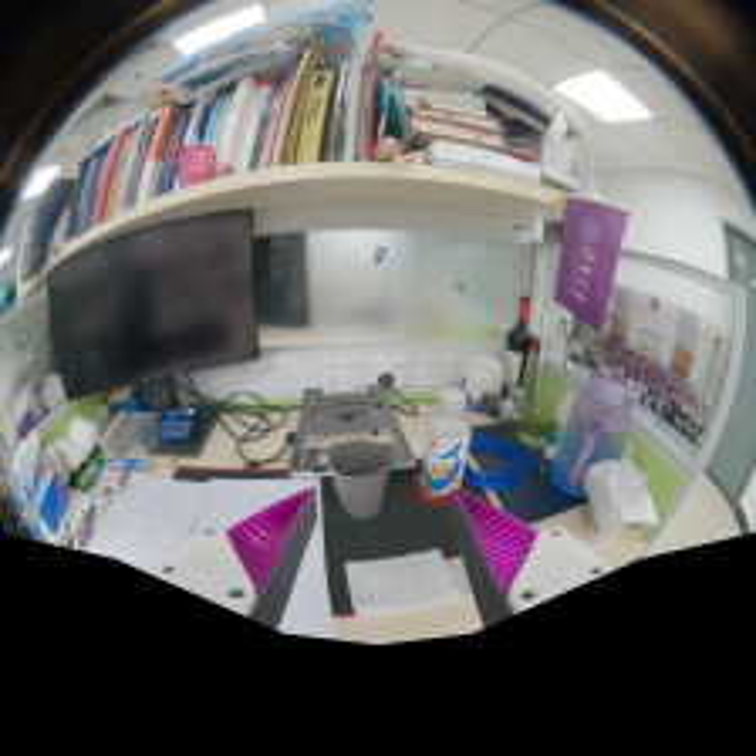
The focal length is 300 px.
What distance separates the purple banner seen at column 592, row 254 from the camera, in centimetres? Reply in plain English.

The distance between the lens and the purple banner seen at column 592, row 254 is 31.3 centimetres.

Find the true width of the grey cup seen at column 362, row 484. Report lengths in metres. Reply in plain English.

The grey cup seen at column 362, row 484 is roughly 0.065 metres across.

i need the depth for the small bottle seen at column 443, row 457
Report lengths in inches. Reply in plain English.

From the viewpoint of this photo, the small bottle seen at column 443, row 457 is 15.7 inches away.

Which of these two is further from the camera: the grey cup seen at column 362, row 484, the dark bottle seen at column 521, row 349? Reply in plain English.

Of the two, the grey cup seen at column 362, row 484 and the dark bottle seen at column 521, row 349, the farther is the dark bottle.

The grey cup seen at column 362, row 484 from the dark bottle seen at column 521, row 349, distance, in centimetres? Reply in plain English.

The direct distance between the grey cup seen at column 362, row 484 and the dark bottle seen at column 521, row 349 works out to 49.6 centimetres.

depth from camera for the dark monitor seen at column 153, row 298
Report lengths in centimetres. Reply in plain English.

The camera is separated from the dark monitor seen at column 153, row 298 by 44.0 centimetres.

